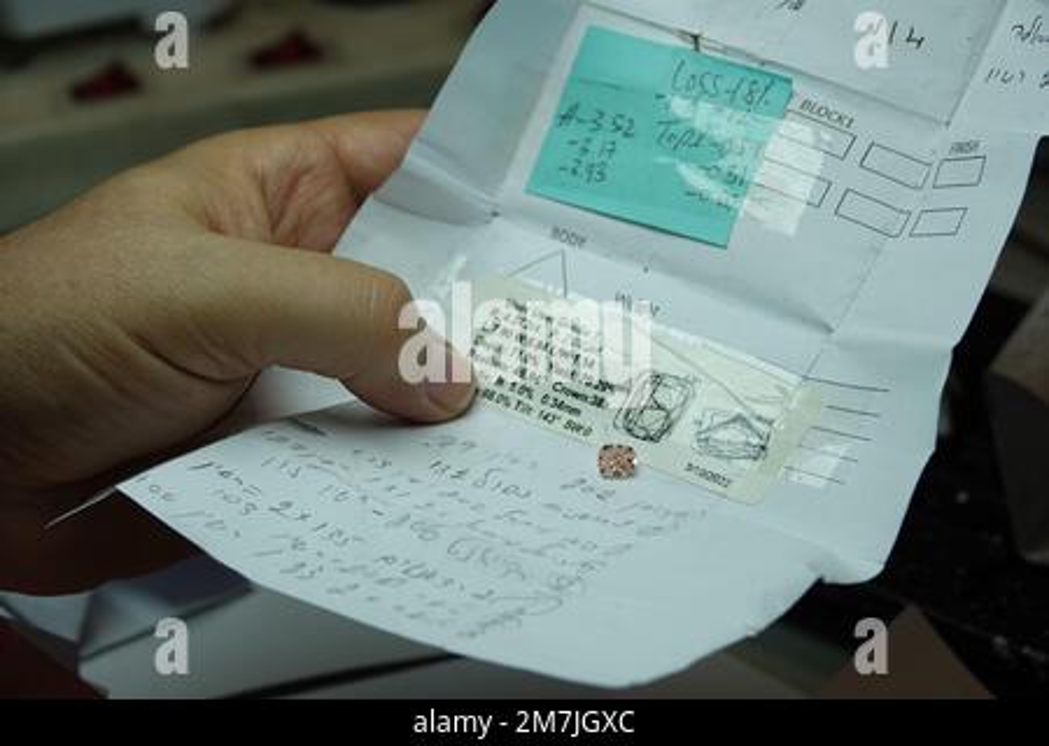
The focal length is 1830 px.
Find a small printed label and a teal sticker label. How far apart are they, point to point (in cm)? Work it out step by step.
Small printed label: at (637, 388), depth ≈ 38.6 cm
Teal sticker label: at (658, 136), depth ≈ 40.0 cm
Difference in the image plane ≈ 5.5 cm
Depth difference = 40.0 - 38.6 = 1.4 cm
Distance = sqrt(difference in the image plane^2 + depth difference^2) = sqrt(5.5^2 + 1.4^2) = 5.7 cm
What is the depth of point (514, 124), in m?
0.411
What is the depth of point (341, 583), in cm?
33.6
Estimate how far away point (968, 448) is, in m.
0.464
